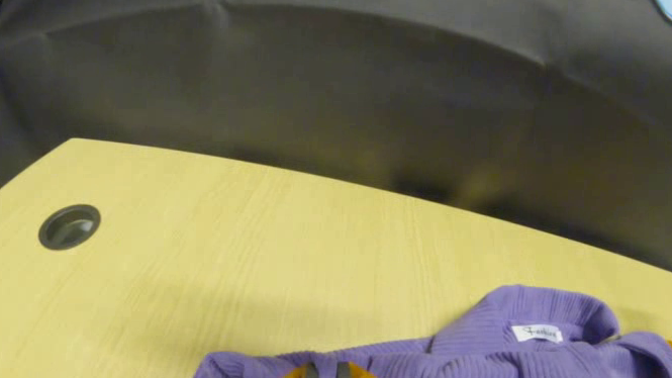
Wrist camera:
### Pick the farther one: pixel <127, 377> or pixel <236, 42>. Use a full sentence.
Looking at pixel <127, 377> and pixel <236, 42>, the one further back is pixel <236, 42>.

### Let me know the depth of pixel <586, 263>. Use a full sentence.
The estimated depth of pixel <586, 263> from the camera is 28.6 centimeters.

### Pixel <319, 64> from pixel <374, 212>, distance? Tell me briefly.
distance from pixel <319, 64> to pixel <374, 212> is roughly 17.0 centimeters

### Is pixel <374, 212> or pixel <116, 128> the nearer one? Use a full sentence.
For pixel <374, 212> versus pixel <116, 128>, closer to the camera is pixel <374, 212>.

### Tell me the distance between the camera and pixel <528, 258>. Use a full sentence.
From where the picture was taken, pixel <528, 258> is about 27.2 centimeters away.

